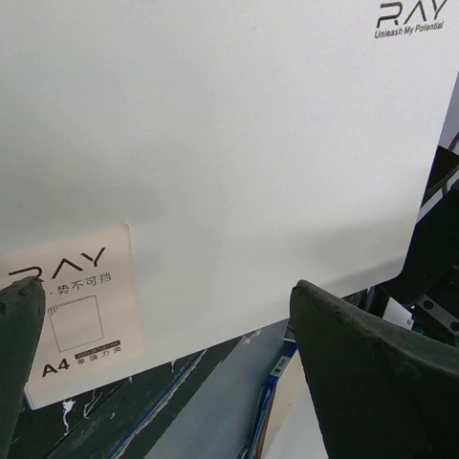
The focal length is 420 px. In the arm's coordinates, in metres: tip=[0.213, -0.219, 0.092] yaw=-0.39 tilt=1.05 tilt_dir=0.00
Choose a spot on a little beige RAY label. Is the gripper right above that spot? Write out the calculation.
Little beige RAY label: pixel (82, 267)
Going straight down, the gripper lands at: (93, 255)
Offset right in the image: about -0.003 m
Offset up in the image: about -0.005 m
Image right, in the arm's axes = (cos(yaw), sin(yaw)) = (cos(-0.39), sin(-0.39)) = (0.925, -0.380)
Image up, in the arm's axes = (-sin(yaw), cos(yaw)) = (0.380, 0.925)
Move = offset right * image right + offset up * image up = -0.003 * (0.925, -0.380) + (-0.005) * (0.380, 0.925) = (-0.005, -0.003) m
New position = tip + move = (0.213, -0.219) + (-0.005, -0.003) = (0.208, -0.222) m
Length of the move = sqrt((-0.005)^2 + (-0.003)^2) = 0.006 m
Lined up (within 0.02 m)? 0.006 < 0.02, so yes
